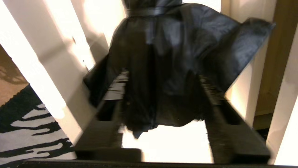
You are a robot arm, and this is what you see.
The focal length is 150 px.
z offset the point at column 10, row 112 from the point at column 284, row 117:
50.7 cm
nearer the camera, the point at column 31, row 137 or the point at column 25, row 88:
the point at column 25, row 88
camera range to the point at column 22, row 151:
76.8 cm
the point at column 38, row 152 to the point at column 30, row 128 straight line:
17.4 cm
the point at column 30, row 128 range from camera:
68.7 cm
